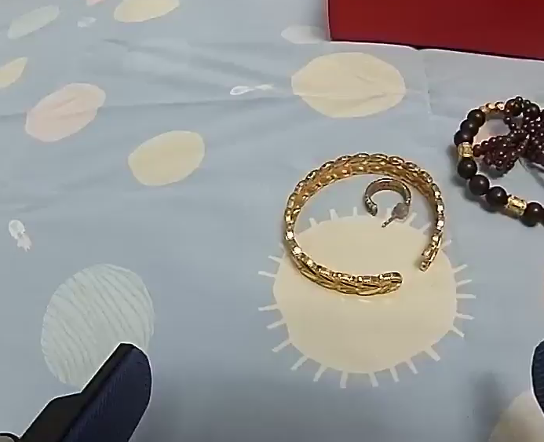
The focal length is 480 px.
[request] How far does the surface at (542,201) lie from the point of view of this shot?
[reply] It's roughly 16.7 centimetres from the lens.
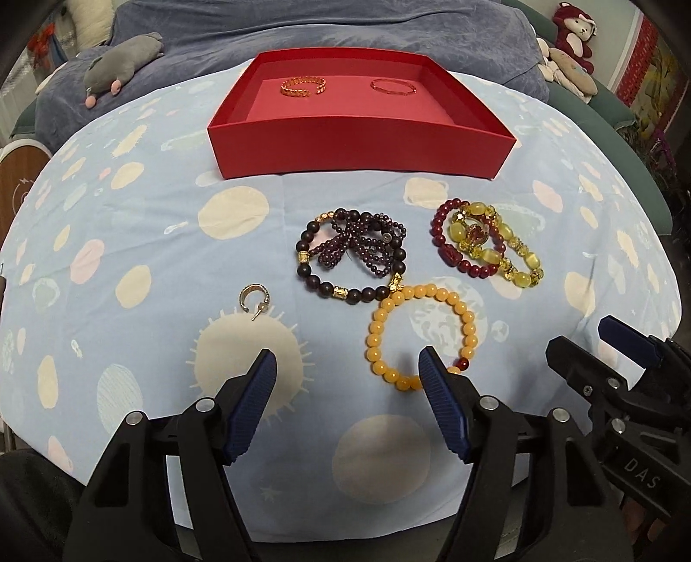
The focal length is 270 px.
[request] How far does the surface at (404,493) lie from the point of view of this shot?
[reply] It's roughly 10.0 centimetres from the lens.
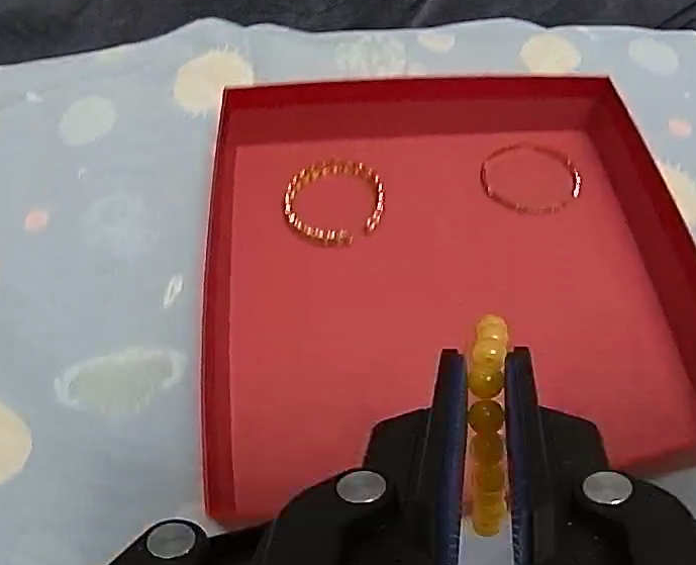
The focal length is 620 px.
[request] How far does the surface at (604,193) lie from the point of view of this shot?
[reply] It's roughly 36.1 centimetres from the lens.
